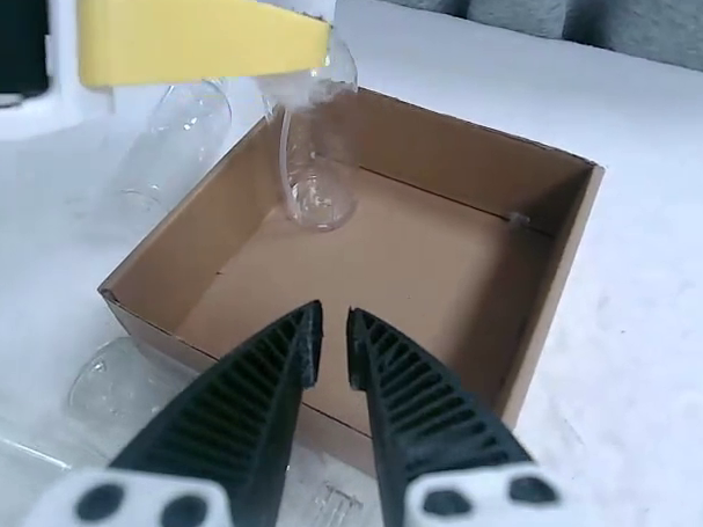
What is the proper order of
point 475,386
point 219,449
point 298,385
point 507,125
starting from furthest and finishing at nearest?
point 507,125, point 475,386, point 298,385, point 219,449

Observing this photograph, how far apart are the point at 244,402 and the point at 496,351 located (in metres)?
0.167

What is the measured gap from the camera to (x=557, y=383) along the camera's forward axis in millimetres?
233

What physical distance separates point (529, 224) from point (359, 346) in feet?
0.623

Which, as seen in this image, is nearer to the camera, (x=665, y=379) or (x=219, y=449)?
(x=219, y=449)

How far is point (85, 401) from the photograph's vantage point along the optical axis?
0.753 feet

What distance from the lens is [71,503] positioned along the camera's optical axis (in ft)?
0.238

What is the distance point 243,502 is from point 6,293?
24.4cm

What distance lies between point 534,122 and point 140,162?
0.258m

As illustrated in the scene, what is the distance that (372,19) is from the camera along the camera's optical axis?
0.434m

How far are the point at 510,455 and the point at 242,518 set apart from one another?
0.043 m

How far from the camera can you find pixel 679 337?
24.7cm

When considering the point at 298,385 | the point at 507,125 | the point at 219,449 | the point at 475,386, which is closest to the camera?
the point at 219,449

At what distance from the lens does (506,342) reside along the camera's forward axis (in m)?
0.245

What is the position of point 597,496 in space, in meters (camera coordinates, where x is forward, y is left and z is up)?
(0.203, -0.096, -0.091)

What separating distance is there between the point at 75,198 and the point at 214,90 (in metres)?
0.125

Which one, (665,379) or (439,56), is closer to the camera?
(665,379)

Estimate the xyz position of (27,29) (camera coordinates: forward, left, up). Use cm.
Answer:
(9.1, 5.6, 4.1)

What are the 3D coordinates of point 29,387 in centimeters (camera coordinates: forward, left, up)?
(23.4, 14.3, -5.5)

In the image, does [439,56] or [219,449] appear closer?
[219,449]

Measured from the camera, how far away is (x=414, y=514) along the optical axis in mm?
72

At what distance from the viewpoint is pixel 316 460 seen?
0.697 ft

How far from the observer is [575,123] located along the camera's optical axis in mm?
350
